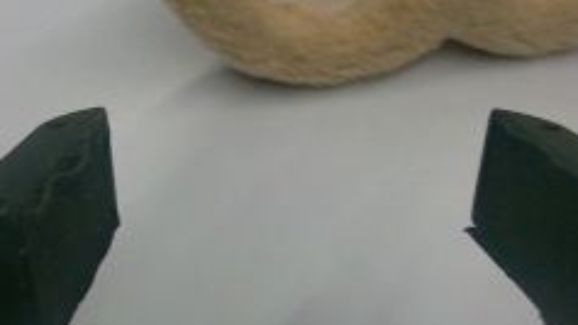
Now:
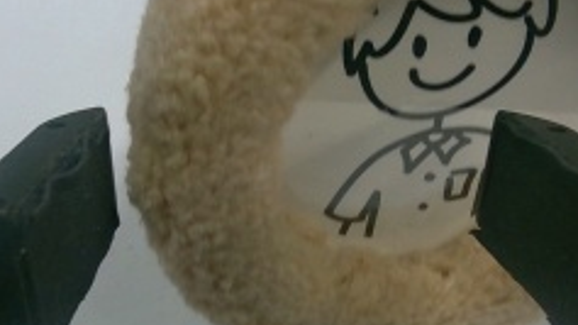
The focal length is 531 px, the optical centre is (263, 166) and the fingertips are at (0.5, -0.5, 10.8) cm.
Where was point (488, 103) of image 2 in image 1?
out of view
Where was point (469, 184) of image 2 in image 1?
out of view
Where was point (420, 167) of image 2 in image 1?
out of view
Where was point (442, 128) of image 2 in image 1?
out of view
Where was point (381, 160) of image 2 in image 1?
out of view
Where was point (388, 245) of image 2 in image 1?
[309, 3]
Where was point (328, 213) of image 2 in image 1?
out of view
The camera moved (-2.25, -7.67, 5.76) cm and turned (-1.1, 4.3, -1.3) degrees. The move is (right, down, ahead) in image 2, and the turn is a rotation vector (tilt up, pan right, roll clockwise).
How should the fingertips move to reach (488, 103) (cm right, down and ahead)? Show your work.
Same point in image 1: out of view, so can't triangulate
Depth ≈ 10.3 cm
Right of the camera = (x − centre x) × depth ÷ focal length = (488 − 263) × 10.3 ÷ 531 = 4.4 cm
Down from the camera = (y − centre y) × depth ÷ focal length = (103 − 166) × 10.3 ÷ 531 = -1.2 cm
From the fingertips = (right, down, depth) − fingertips = (4.4, -1.2, 10.3) − (0.5, -0.5, 10.8) = (3.9, -0.7, -0.5) cm
If I closed now, would that point be between the fingertips? maybe
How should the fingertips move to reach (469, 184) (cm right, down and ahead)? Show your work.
Same point in image 1: out of view, so can't triangulate
Depth ≈ 11.3 cm
Right of the camera = (x − centre x) × depth ÷ focal length = (469 − 263) × 11.3 ÷ 531 = 4.4 cm
Down from the camera = (y − centre y) × depth ÷ focal length = (184 − 166) × 11.3 ÷ 531 = 0.4 cm
From the fingertips = (right, down, depth) − fingertips = (4.4, 0.4, 11.3) − (0.5, -0.5, 10.8) = (3.9, 0.9, 0.5) cm
If I closed now, would that point be between the fingertips? maybe
